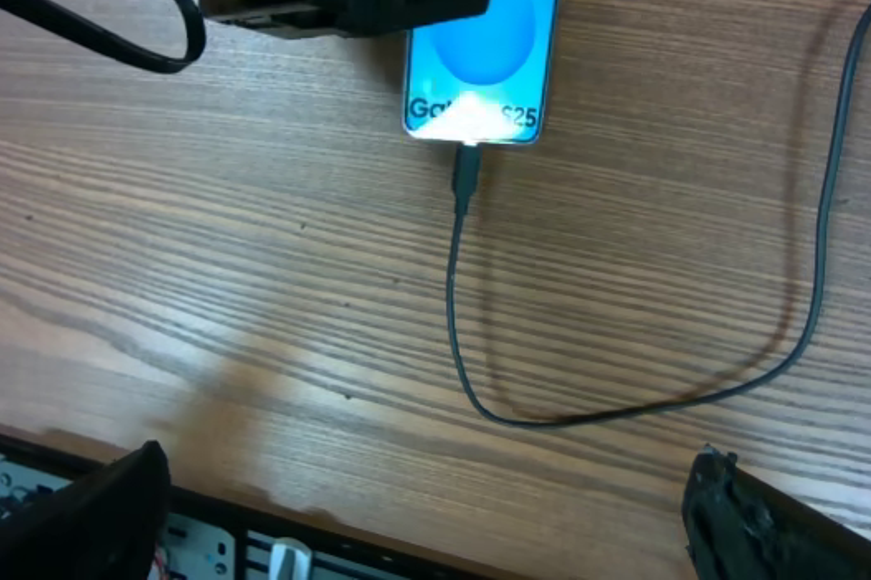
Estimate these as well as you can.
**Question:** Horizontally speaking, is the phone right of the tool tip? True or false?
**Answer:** true

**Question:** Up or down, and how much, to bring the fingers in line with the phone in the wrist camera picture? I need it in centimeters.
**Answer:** up 6.2

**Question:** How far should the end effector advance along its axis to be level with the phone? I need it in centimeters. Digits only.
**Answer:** 21.1

